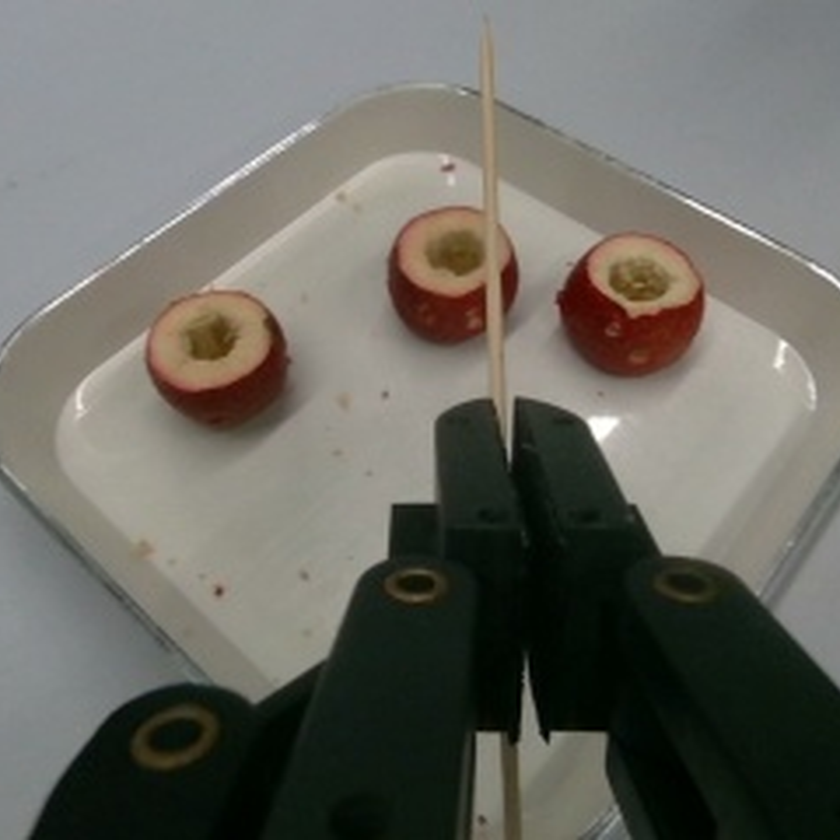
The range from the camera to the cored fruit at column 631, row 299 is 16.3 centimetres.
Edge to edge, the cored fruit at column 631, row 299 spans 3.2 centimetres.
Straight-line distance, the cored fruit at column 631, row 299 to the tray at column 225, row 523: 9.8 centimetres.
